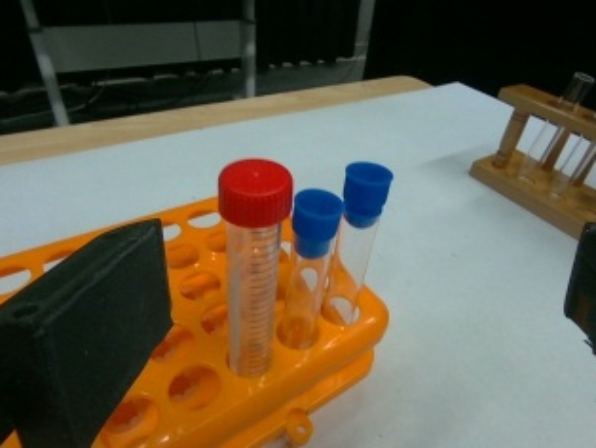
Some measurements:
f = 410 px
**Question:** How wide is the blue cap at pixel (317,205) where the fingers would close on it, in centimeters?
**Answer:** 1.4

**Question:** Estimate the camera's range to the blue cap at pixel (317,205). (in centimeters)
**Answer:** 13.1

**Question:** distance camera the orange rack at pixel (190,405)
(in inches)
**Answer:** 5.7

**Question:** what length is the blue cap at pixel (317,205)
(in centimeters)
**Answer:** 2.2

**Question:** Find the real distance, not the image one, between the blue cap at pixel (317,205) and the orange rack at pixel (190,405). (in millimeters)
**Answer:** 85

